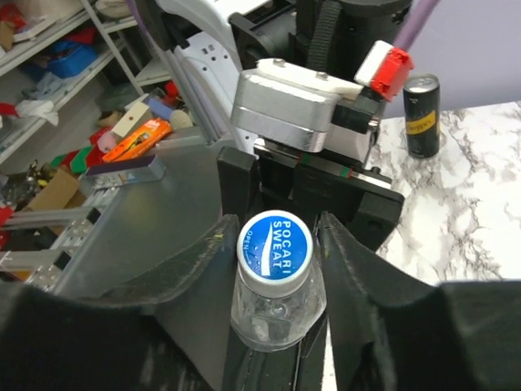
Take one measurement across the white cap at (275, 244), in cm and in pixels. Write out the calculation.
True span ≈ 3.3 cm
Edges: (275, 210), (275, 297)
Span in the image = 297 - 210 = 87 px
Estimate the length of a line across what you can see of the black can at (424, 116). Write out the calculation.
True span ≈ 5.1 cm
Edges: (405, 116), (438, 116)
Span in the image = 438 - 405 = 33 px
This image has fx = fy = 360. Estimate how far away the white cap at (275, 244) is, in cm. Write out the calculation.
Depth = focal length · true span / span in the image = 360 · 3.3 / 87 = 13.7 cm
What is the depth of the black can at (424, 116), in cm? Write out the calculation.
Depth = focal length · true span / span in the image = 360 · 5.1 / 33 = 55.6 cm
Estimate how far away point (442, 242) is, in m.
0.516
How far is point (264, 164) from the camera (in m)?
0.215
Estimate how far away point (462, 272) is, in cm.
47.5
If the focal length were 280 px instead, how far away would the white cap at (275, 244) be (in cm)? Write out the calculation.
Depth = focal length · true span / span in the image = 280 · 3.3 / 87 = 10.6 cm
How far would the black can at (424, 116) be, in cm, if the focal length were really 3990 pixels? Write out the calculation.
Depth = focal length · true span / span in the image = 3990 · 5.1 / 33 = 616.6 cm
